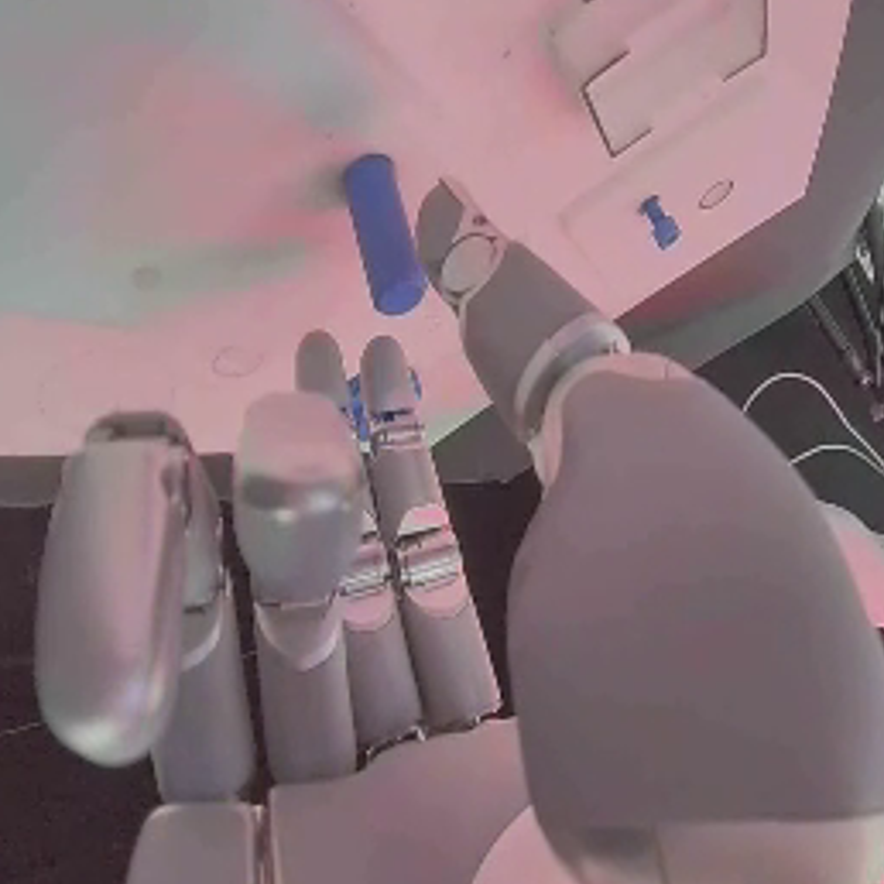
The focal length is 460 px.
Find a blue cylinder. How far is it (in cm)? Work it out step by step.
Position in the image: (385, 234)
Edges: (362, 160), (405, 311)
Size in the image = √((405 − 362)² + (311 − 160)²) = 157 px
Physical size ≈ 4.2 cm
Depth = focal length × physical size / size in the image = 460 × 4.2 / 157 = 12.3 cm
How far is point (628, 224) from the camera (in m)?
0.232
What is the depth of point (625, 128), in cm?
14.3
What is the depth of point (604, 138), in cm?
14.3
